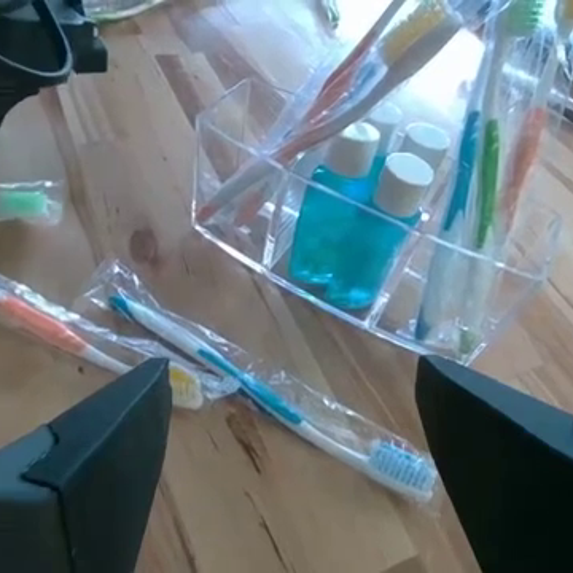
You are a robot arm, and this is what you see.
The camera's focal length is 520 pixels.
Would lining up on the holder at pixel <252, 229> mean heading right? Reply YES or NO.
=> NO
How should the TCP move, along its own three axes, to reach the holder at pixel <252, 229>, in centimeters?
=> 1.2 centimeters to the left, then 2.5 centimeters down, then 21.9 centimeters forward
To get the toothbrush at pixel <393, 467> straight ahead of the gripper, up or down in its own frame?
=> Down
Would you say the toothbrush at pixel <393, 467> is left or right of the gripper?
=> Right
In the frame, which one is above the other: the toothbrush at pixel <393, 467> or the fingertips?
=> The fingertips
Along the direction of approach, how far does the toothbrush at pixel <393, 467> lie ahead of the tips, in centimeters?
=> About 8.9 centimeters
